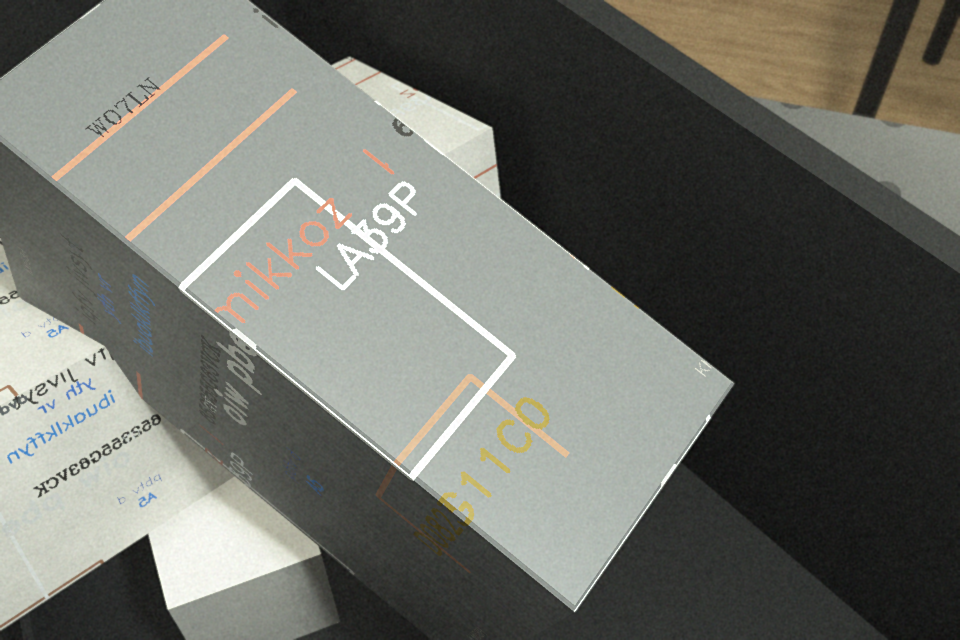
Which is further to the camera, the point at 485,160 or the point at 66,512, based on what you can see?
the point at 485,160

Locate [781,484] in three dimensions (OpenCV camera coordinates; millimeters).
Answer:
(99, 54, 383)

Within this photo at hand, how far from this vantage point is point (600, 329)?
9.92 inches

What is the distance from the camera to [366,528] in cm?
27.4

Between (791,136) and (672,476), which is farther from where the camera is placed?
(672,476)

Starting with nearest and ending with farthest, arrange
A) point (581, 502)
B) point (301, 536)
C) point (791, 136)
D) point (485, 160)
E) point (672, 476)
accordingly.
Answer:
point (581, 502) → point (791, 136) → point (301, 536) → point (485, 160) → point (672, 476)

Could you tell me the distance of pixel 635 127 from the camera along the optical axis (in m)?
0.330

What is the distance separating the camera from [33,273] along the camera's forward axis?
0.971ft

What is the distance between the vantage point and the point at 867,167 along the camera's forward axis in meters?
0.515

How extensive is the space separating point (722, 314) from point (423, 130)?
109 millimetres

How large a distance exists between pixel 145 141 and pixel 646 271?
0.176 meters

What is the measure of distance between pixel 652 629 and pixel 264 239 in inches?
8.58

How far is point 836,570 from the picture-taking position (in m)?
0.389

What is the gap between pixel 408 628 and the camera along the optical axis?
384 mm

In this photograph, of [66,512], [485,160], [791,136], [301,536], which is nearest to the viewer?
[791,136]

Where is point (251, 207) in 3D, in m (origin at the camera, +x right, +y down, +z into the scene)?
(-0.048, -0.024, 0.245)

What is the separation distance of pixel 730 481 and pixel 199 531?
18.2cm

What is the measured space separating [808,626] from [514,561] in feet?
0.665

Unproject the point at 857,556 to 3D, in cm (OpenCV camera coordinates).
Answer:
(12.1, 7.6, 37.4)

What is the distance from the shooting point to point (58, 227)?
0.839ft

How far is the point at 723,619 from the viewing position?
0.394 metres

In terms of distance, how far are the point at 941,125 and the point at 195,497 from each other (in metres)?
1.604
